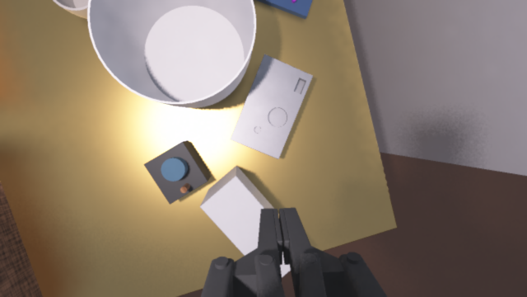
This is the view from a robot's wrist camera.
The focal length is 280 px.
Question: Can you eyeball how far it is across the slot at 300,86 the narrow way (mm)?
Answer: 12

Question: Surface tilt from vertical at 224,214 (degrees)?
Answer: 90

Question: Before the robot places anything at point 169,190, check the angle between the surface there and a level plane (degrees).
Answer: 0

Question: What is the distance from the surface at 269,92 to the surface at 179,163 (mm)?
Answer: 170

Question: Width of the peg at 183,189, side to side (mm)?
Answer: 9

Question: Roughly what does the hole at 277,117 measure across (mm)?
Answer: 31

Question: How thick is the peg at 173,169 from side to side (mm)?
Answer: 33

